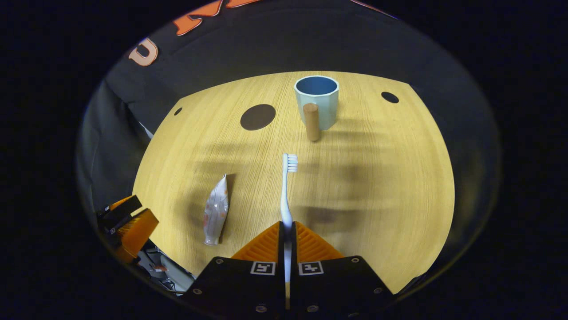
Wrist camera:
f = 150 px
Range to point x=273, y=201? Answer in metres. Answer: Approx. 0.232 m
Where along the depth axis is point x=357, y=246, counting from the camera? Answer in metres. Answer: Approx. 0.167 m
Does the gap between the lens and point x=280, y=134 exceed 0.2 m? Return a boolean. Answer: True
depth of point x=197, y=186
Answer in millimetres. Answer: Approx. 273 mm
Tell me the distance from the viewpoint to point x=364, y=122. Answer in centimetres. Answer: Approx. 25.8 cm
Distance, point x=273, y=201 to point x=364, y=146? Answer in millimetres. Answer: Approx. 205 mm
